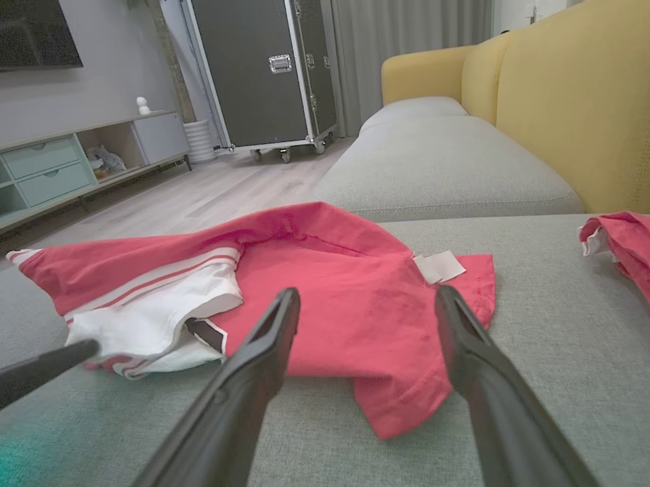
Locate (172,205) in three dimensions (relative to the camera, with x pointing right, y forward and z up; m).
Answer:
(-0.904, 2.131, 0.220)

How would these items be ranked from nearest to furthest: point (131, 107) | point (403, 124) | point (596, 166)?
point (596, 166), point (403, 124), point (131, 107)

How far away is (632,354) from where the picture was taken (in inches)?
7.22

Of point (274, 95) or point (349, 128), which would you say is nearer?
point (274, 95)

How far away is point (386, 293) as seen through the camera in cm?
22.3

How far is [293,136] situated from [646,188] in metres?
2.456

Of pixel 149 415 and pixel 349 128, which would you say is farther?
pixel 349 128

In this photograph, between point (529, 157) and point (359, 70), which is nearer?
point (529, 157)

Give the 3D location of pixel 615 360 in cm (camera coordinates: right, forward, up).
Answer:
(18.2, 18.2, -7.3)

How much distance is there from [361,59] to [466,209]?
128.68 inches

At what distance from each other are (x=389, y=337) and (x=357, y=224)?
118mm

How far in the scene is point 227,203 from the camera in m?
2.015

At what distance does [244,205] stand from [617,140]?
1689mm

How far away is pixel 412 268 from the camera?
25.4 centimetres

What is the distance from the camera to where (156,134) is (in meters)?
2.749

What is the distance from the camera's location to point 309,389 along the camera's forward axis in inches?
8.29

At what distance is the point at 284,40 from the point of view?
7.946 ft

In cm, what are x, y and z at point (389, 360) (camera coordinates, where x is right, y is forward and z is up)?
(3.6, 18.0, -6.6)

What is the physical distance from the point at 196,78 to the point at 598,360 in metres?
4.025

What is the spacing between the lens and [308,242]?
11.97 inches

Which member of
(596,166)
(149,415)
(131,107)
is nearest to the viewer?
(149,415)

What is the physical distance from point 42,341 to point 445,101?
2257mm

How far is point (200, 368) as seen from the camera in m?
0.245
